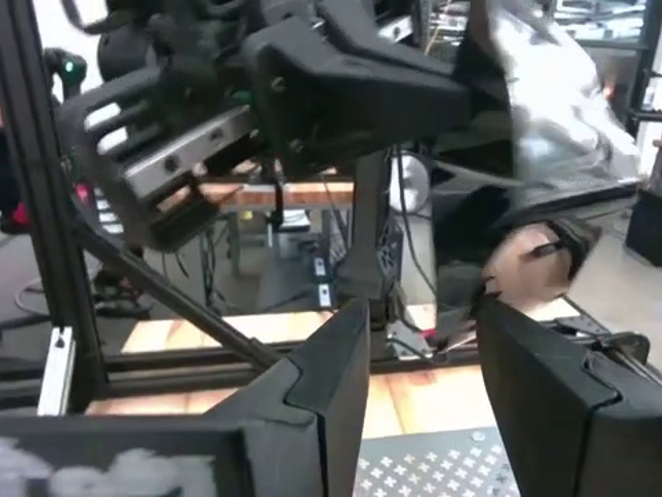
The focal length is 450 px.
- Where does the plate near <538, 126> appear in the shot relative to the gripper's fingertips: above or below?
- Above
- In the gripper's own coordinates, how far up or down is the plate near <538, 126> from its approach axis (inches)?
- Up by 1.6 inches
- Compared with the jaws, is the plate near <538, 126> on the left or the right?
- Right
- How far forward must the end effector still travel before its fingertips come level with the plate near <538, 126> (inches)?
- 1.8 inches
